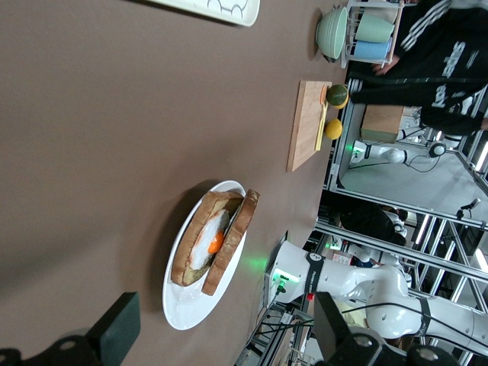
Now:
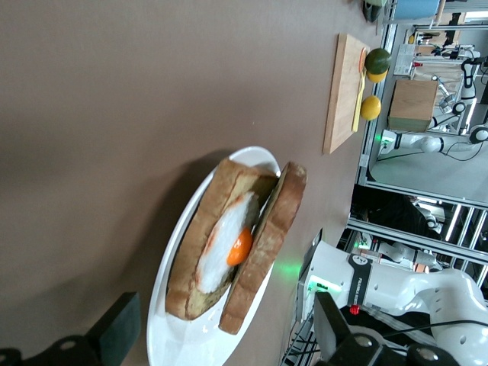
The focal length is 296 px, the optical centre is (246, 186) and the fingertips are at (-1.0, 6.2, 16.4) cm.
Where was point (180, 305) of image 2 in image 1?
[179, 275]
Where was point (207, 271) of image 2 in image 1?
[196, 256]
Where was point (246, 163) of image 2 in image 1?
[222, 191]
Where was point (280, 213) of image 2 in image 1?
[239, 223]
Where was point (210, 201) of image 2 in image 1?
[199, 216]
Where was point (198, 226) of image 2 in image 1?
[192, 229]
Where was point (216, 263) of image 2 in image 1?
[202, 251]
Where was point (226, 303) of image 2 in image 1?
[207, 276]
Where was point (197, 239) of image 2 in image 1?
[191, 236]
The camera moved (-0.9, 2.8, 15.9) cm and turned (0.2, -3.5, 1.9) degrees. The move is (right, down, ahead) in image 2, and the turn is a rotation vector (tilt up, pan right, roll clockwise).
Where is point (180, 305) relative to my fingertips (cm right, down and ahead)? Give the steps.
Same point in image 1: (179, 275)
Lens distortion: small
Without the rotation = (179, 275) rotated by (-0.2, 3.5, -1.9) degrees = (201, 277)
Shift in y = 277 - 305 = -28 px
Pixels from centre = 277 - 186 = 91 px
Depth = (focal length * move down - pixels from centre * move ahead) / shift = (296 * 2.8 - 91 * 15.9) / (-28) = (828.8 - 1446.9) / (-28) = -618.1 / (-28) = 22.1 cm
Right of the camera = (x - centre x) * depth / focal length = (180 - 246) * 22.1 / 296 = -4.9 cm
Down from the camera = (y - centre y) * depth / focal length = (305 - 186) * 22.1 / 296 = 8.9 cm
Offset = (right, down, depth) - fingertips = (-4.9, 8.9, 22.1) - (-1.0, 6.2, 16.4) = (-3.9, 2.7, 5.7) cm
Would closing now pinch that exact spot? no
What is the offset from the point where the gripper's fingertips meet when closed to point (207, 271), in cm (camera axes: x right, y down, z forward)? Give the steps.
Same point in image 1: (196, 256)
Lens distortion: small, but the shift is too small to rely on once the turn is undone
Estimated depth: about 21.3 cm
Right of the camera = (x - centre x) * depth / focal length = (207 - 246) * 21.3 / 296 = -2.8 cm
Down from the camera = (y - centre y) * depth / focal length = (271 - 186) * 21.3 / 296 = 6.1 cm
Offset = (right, down, depth) - fingertips = (-2.8, 6.1, 21.3) - (-1.0, 6.2, 16.4) = (-1.8, -0.1, 4.9) cm
Would closing now pinch that exact spot? no
